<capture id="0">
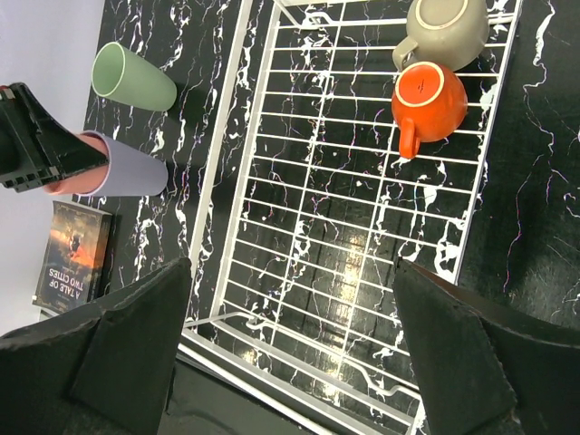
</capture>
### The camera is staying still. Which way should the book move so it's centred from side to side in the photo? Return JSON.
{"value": "right"}

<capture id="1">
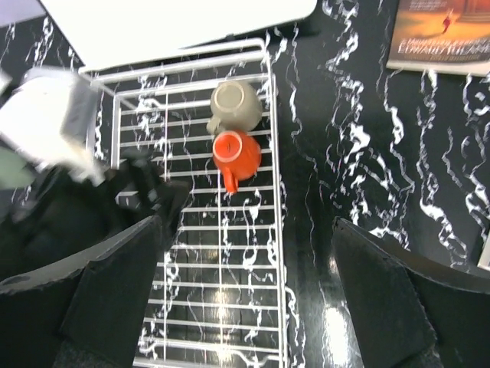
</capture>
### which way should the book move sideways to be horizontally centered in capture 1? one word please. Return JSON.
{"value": "left"}

